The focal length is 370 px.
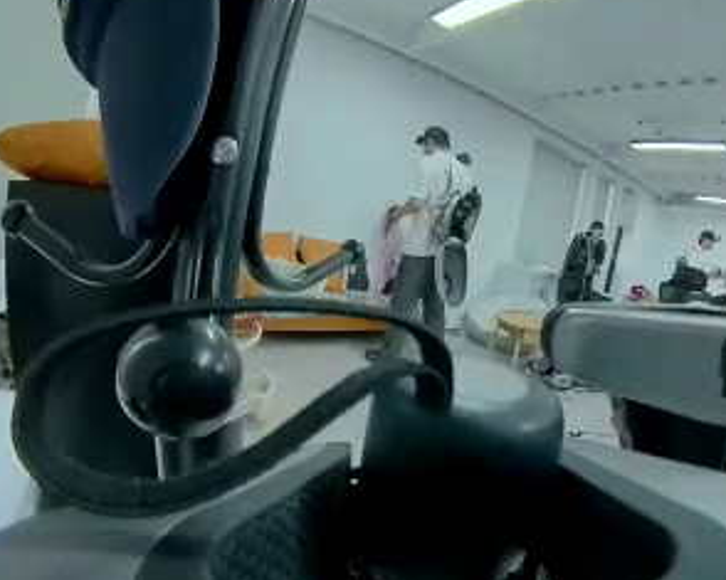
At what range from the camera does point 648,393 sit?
0.094m

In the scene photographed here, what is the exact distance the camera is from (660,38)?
1836 millimetres

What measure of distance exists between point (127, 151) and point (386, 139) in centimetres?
349.0

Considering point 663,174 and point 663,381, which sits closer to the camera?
point 663,381

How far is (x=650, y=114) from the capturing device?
120.00 inches

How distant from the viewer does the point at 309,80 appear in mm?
2913

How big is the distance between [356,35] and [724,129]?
13.091 ft

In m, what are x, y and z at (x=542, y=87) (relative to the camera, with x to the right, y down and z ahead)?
(1.864, -2.214, 3.369)

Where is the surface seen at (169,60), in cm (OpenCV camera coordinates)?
(-7.2, -7.9, 11.6)

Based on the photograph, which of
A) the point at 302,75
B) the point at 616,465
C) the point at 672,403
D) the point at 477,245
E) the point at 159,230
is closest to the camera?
the point at 616,465

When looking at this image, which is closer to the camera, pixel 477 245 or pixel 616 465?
pixel 616 465

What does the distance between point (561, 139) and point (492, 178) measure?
1.397 meters

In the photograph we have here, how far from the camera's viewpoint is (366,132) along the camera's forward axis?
10.613 ft

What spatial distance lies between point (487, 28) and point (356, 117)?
138.1 centimetres

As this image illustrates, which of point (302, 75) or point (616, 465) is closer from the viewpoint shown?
point (616, 465)

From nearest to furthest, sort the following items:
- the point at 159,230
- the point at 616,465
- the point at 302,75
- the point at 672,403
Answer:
the point at 616,465, the point at 672,403, the point at 159,230, the point at 302,75

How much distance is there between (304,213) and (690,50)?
342.7 centimetres

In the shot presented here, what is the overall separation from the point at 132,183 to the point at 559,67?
3.920 m

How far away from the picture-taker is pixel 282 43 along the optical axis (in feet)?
0.558

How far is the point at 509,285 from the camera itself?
14.551 feet

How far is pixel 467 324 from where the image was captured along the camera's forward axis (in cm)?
413.3

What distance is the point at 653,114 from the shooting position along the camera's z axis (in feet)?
9.944

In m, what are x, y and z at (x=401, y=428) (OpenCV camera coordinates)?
(0.007, 0.028, 0.073)
